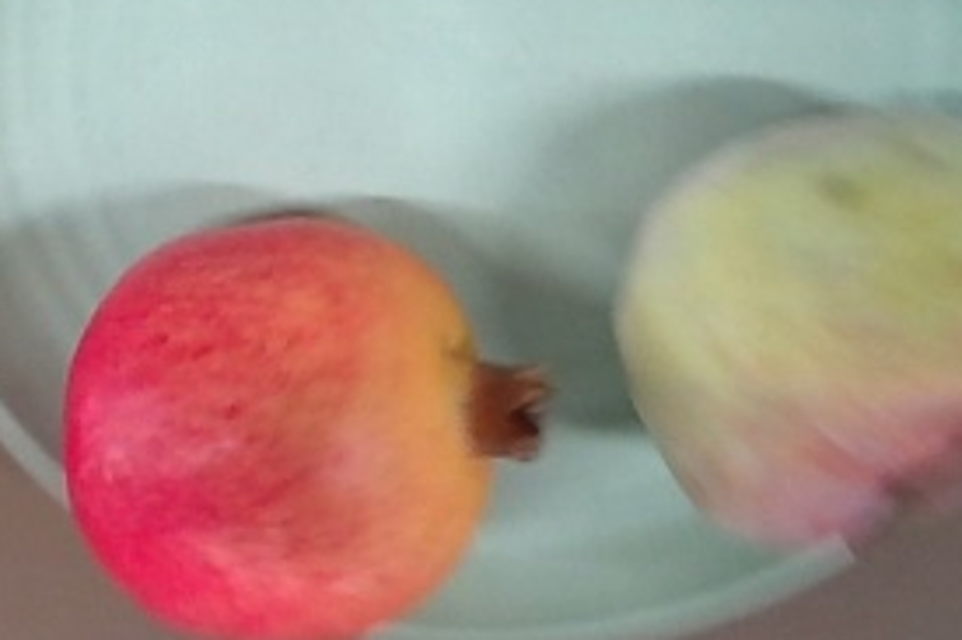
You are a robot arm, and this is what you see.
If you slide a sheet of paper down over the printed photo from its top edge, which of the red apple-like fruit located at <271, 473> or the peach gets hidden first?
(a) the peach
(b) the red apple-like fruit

a

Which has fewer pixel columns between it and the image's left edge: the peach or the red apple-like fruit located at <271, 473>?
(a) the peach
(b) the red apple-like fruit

b

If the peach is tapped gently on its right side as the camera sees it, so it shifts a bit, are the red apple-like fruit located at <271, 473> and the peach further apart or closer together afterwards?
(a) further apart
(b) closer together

b

